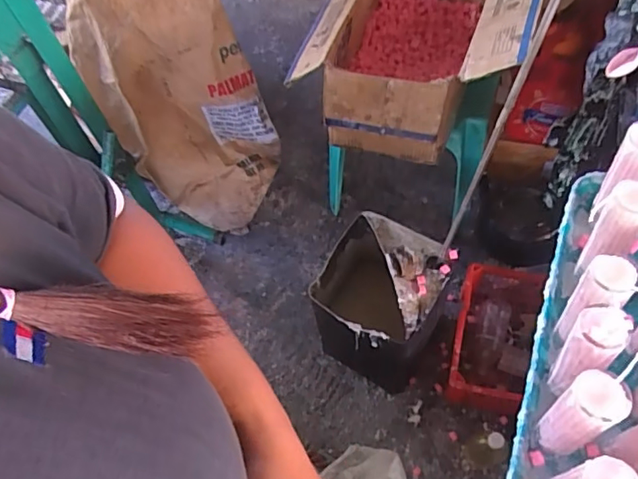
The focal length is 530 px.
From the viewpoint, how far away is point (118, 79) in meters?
1.35

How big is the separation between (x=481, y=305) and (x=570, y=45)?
667mm

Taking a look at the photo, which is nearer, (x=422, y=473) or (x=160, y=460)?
(x=160, y=460)

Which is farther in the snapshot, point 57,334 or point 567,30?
point 567,30

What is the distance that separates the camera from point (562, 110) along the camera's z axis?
132.5 centimetres

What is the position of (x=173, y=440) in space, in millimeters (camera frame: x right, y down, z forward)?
(-61, 85, 223)

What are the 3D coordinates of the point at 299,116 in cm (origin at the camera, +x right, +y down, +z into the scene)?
(-6.8, -43.9, 188.5)

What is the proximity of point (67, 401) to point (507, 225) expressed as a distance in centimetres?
132.1

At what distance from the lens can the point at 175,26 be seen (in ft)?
4.35

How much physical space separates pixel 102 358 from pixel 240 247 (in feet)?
4.56

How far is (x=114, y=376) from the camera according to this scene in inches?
8.63

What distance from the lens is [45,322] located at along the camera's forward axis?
0.20m

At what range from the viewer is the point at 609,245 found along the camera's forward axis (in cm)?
55.0

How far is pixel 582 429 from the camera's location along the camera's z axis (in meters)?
0.44

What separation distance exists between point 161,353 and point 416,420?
1163mm

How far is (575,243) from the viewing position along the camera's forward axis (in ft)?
2.19

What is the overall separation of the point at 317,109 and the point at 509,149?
2.113ft

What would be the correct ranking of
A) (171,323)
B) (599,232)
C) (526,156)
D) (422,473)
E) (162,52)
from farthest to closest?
(526,156) → (162,52) → (422,473) → (599,232) → (171,323)

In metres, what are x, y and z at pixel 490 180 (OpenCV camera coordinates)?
(0.528, -0.182, 1.635)

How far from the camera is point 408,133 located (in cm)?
105.9

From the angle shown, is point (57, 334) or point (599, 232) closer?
point (57, 334)

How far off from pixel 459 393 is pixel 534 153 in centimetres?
69.7

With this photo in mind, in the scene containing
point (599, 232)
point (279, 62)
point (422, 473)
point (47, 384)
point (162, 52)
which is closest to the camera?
point (47, 384)
